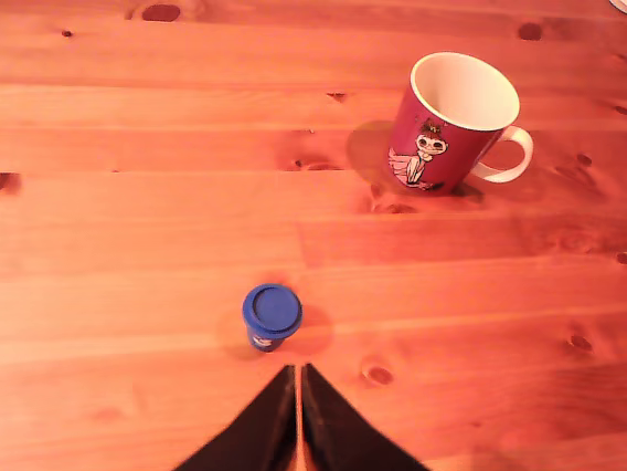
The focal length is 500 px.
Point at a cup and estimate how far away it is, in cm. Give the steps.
Pixel: (458, 107)
Endpoints: (460, 54), (460, 180)
Span in pixels = 180 - 54 = 126 px
Actual span ≈ 9.6 cm
Depth = focal length · actual span / span in pixels = 500 · 9.6 / 126 = 38.1 cm
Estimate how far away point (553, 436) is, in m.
0.328
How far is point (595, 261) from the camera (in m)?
0.409
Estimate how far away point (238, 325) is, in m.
0.335
